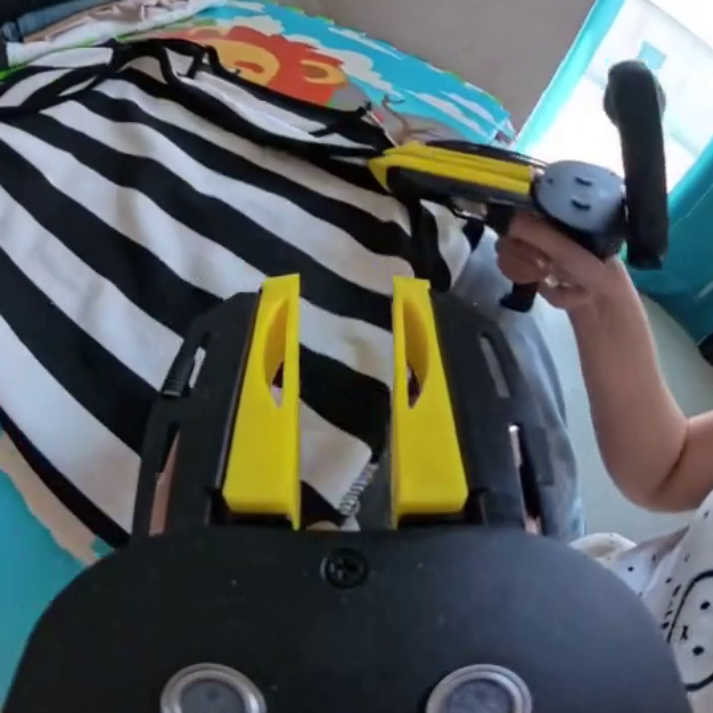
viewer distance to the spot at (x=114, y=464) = 20.4 centimetres
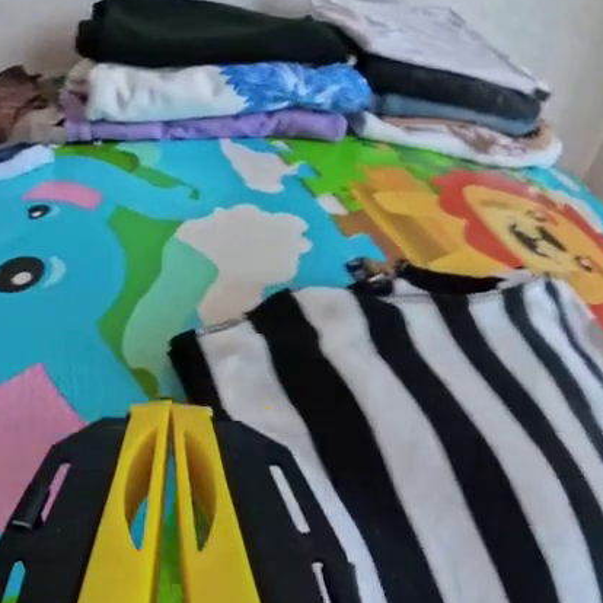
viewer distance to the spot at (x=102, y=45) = 49.7 centimetres
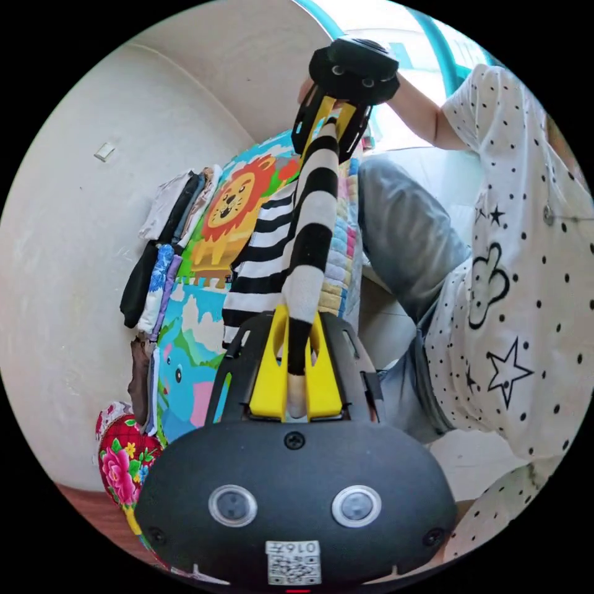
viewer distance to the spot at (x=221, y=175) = 80.4 centimetres
